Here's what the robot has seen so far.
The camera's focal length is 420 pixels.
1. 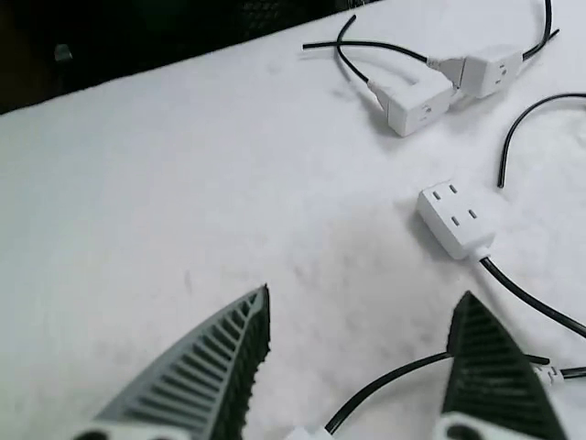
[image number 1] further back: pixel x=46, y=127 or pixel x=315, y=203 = pixel x=46, y=127
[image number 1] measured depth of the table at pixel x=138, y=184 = 0.289 m
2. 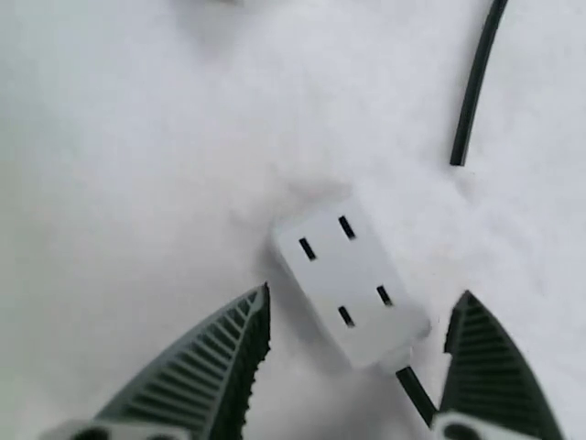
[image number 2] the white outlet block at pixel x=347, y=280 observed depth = 0.116 m
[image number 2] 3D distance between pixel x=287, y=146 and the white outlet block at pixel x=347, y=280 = 0.042 m
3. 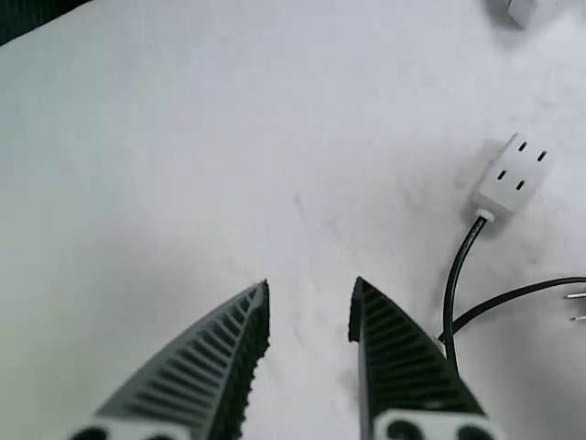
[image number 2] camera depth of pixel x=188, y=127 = 0.120 m
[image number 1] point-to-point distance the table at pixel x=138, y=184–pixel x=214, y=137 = 0.062 m
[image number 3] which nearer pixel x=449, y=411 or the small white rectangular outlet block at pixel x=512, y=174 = pixel x=449, y=411
